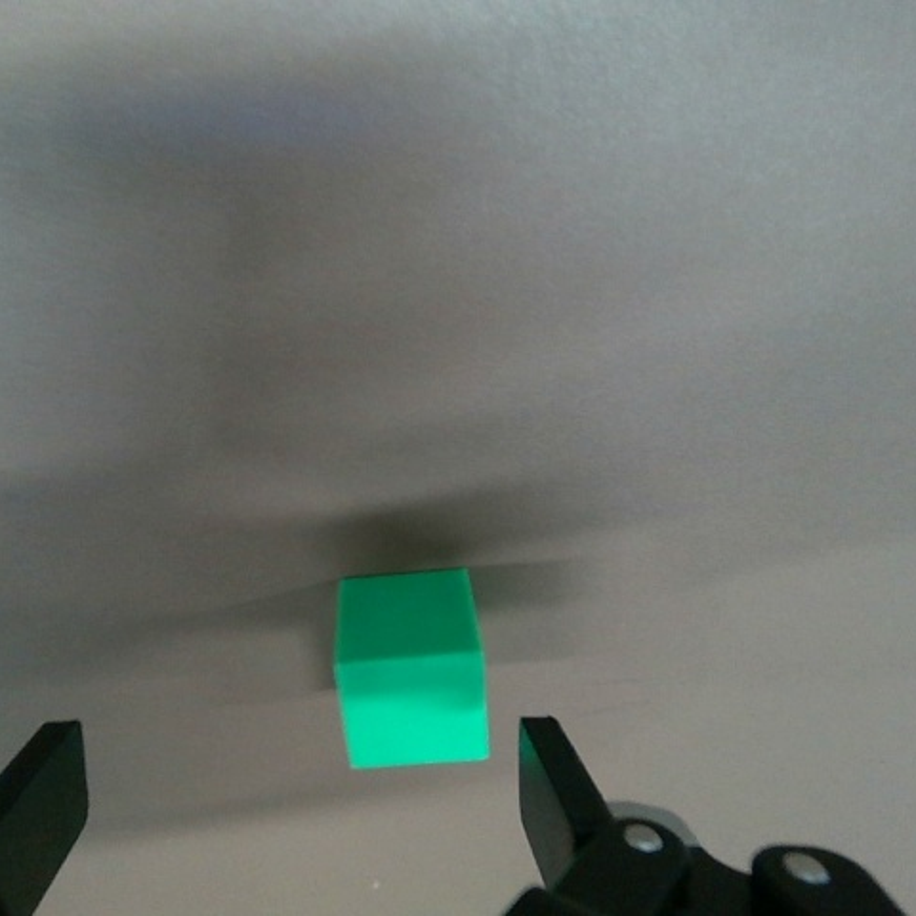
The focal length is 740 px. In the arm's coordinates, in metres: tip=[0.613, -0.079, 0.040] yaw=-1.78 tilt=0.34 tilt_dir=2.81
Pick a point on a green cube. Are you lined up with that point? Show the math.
Green cube: at (409, 647)
Where the gripper would land: (320, 587)
Error right in the image ~ 0.024 m
Error up in the image ~ 0.003 m
Image right, in the arm's axes = (cos(yaw), sin(yaw)) = (cos(-1.78), sin(-1.78)) = (-0.208, -0.978)
Image up, in the arm's axes = (-sin(yaw), cos(yaw)) = (0.978, -0.208)
Move = error right * image right + error up * image up = 0.024 * (-0.208, -0.978) + 0.003 * (0.978, -0.208) = (-0.002, -0.024) m
New position = tip + move = (0.613, -0.079) + (-0.002, -0.024) = (0.611, -0.103) m
Distance to move = sqrt((-0.002)**2 + (-0.024)**2) = 0.024 m
Lined up (within 0.02 m)? 0.024 >= 0.02, so no
